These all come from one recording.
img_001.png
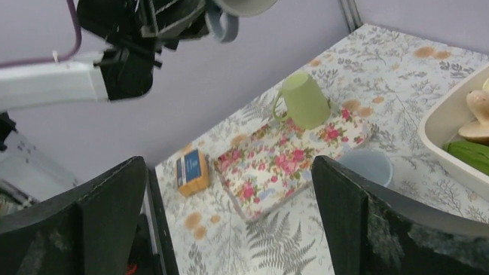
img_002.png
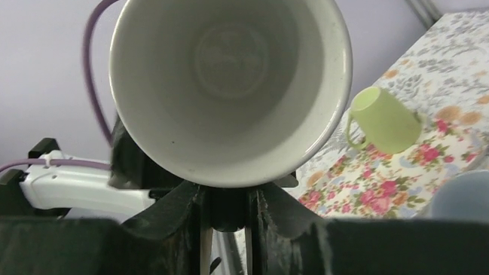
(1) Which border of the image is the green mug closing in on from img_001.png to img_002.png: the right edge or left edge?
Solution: right edge
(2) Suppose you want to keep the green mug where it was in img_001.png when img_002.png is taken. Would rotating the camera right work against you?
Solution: no
